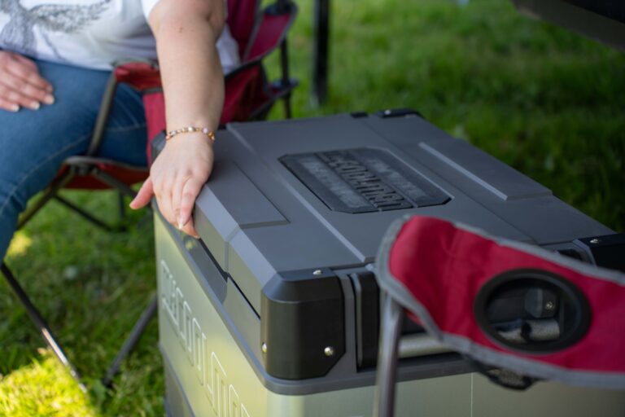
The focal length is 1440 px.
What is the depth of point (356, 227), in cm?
156.2
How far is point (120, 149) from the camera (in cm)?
208.7
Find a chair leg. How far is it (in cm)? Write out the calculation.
Pixel: (130, 341)
Endpoints: (104, 385), (157, 297)
Apparent size = sqrt((157 - 104)**2 + (385 - 297)**2) = 103 px
Physical size ~ 15.3 cm
Depth = focal length * physical size / apparent size = 1440 * 15.3 / 103 = 213.9 cm
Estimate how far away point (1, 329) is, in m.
2.291
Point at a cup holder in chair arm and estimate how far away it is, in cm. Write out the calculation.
Pixel: (532, 311)
Endpoints: (474, 304), (590, 318)
Apparent size = sqrt((590 - 474)**2 + (318 - 304)**2) = 117 px
Physical size ~ 11.1 cm
Depth = focal length * physical size / apparent size = 1440 * 11.1 / 117 = 136.6 cm
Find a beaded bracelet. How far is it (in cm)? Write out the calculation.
Pixel: (191, 130)
Endpoints: (167, 133), (214, 132)
Apparent size = sqrt((214 - 167)**2 + (133 - 132)**2) = 47 px
Physical size ~ 5.8 cm
Depth = focal length * physical size / apparent size = 1440 * 5.8 / 47 = 177.7 cm
